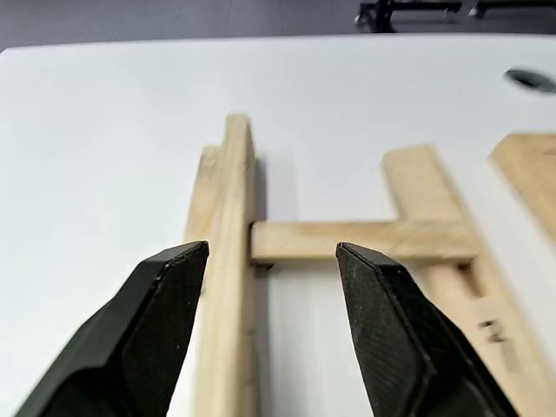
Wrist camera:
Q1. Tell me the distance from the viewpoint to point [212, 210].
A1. The depth is 7.5 in.

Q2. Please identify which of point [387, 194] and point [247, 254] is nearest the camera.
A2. Point [247, 254], by the look of it.

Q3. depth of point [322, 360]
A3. Somewhere near 5.6 in.

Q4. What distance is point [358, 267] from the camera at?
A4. 3.2 in from the camera.

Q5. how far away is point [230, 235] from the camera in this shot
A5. Estimated at 6.2 in.

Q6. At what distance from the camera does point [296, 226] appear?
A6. Depth: 6.6 in.

